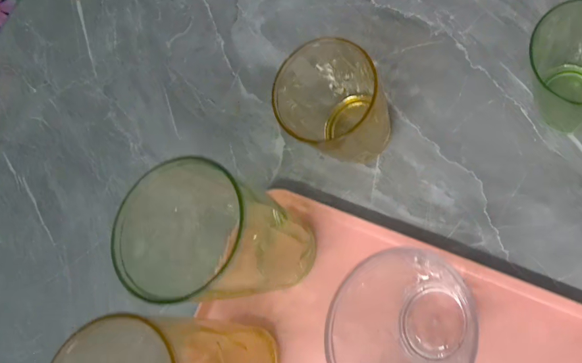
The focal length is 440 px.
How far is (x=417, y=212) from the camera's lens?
38.7 cm

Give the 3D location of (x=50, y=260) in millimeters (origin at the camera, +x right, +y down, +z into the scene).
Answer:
(-211, 68, 534)

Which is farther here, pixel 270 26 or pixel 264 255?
pixel 270 26

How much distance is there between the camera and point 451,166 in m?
0.38

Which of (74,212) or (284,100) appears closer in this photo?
(284,100)

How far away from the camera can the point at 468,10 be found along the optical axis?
16.20 inches

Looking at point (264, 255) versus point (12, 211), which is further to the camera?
point (12, 211)

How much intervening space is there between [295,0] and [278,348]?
330 mm

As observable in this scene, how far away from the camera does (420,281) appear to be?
0.25 meters

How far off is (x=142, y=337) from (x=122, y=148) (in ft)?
0.90

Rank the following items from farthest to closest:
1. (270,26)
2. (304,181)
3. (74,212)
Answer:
1. (74,212)
2. (270,26)
3. (304,181)

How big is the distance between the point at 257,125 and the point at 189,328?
8.31 inches

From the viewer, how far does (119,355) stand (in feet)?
1.01

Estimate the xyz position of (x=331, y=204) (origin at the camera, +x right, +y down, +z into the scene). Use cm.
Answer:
(4.0, 2.0, 42.5)

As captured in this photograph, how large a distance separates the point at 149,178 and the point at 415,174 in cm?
20.5

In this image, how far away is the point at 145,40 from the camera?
56.4 centimetres

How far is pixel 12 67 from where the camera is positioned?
0.62m

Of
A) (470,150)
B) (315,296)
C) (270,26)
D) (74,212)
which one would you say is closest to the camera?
(470,150)

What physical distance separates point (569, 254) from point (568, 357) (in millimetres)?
76

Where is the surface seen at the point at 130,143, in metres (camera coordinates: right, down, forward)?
(-0.150, -0.038, 0.535)

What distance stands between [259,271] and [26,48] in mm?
444

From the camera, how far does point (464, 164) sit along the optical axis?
37.8cm

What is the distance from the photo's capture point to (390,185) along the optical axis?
0.40m
